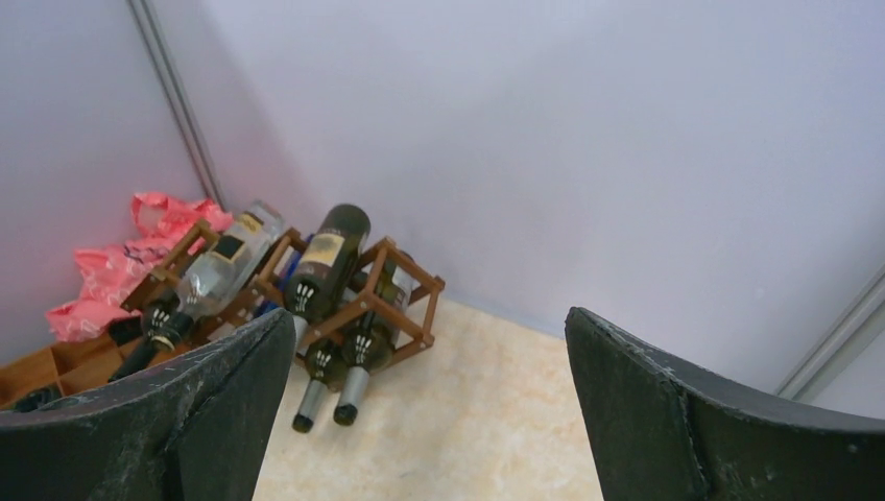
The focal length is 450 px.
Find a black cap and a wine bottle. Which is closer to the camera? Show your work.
Black cap: pixel (345, 411), depth ≈ 54.6 cm
Wine bottle: pixel (327, 265), depth ≈ 60.6 cm
Depths: 54.6 < 60.6
Closer to the camera: black cap
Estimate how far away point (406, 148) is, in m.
0.765
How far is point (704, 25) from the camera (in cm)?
48.8
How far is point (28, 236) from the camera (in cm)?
77.1
